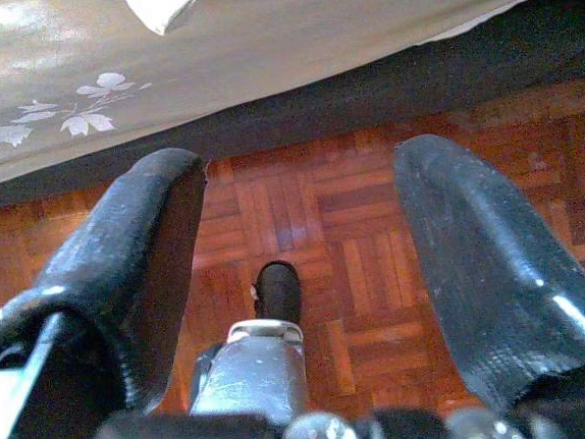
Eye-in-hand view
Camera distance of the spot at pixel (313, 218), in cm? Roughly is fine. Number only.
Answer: 67
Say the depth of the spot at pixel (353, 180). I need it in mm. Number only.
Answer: 665
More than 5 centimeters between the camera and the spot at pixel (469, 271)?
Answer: yes
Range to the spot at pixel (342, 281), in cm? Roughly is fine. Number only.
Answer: 68
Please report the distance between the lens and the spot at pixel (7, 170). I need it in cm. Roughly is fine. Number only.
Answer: 38
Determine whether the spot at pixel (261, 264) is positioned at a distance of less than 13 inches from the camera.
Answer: no
